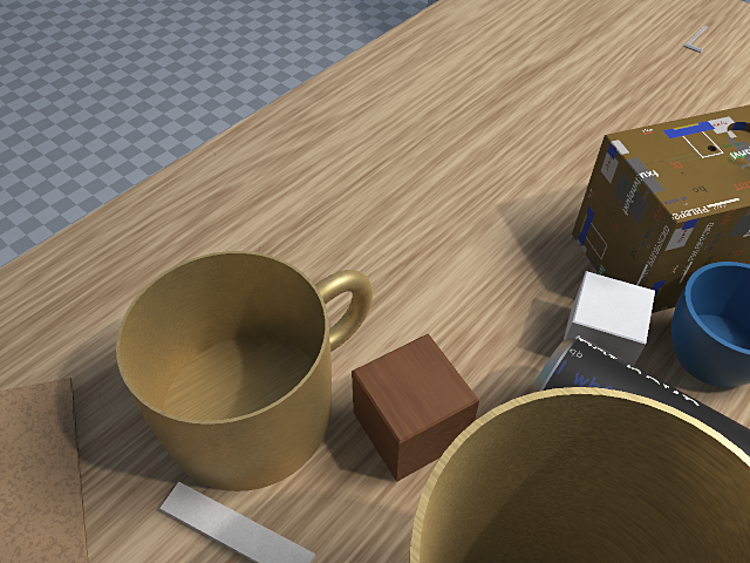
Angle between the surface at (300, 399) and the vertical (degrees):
0
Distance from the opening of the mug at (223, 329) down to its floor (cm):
6.2
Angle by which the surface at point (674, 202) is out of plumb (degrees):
90
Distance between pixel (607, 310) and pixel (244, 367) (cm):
17.9
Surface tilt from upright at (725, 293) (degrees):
9
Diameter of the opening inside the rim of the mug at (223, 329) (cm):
8.2
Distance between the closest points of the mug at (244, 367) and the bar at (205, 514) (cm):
0.4
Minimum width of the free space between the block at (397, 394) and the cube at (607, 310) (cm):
6.5
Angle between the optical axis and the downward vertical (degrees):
39
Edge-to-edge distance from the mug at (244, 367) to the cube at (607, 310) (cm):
9.5
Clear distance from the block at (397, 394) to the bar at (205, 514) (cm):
4.7
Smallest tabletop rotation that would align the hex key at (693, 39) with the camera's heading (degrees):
40
